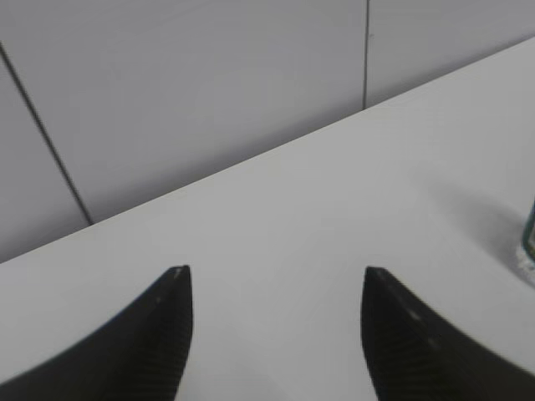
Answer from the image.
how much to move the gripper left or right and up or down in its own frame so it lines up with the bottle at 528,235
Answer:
right by 0.200 meters, down by 0.079 meters
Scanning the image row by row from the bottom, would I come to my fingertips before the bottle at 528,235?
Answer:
yes
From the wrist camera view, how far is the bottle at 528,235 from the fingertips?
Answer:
0.287 meters
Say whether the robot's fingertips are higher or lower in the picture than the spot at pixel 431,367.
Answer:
higher
